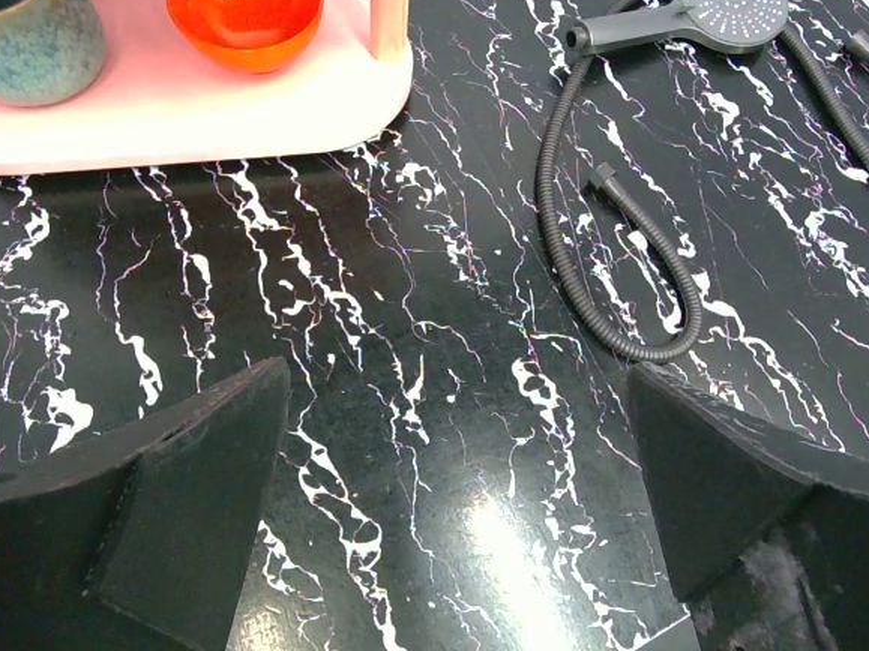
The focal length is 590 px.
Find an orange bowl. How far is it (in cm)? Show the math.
Position in the image: (254, 21)
Opposite edges: (176, 25), (319, 22)
Span in the image = sqrt((319 - 176)**2 + (25 - 22)**2) = 143 px
Physical span ~ 10.1 cm
Distance from the camera = focal length * physical span / span in the image = 590 * 10.1 / 143 = 41.7 cm
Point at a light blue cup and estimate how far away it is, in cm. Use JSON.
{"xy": [44, 36], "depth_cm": 38.7}
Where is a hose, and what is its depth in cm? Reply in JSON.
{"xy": [604, 329], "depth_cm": 44.6}
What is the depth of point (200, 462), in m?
0.100
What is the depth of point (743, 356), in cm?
46.2
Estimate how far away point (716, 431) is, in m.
0.098
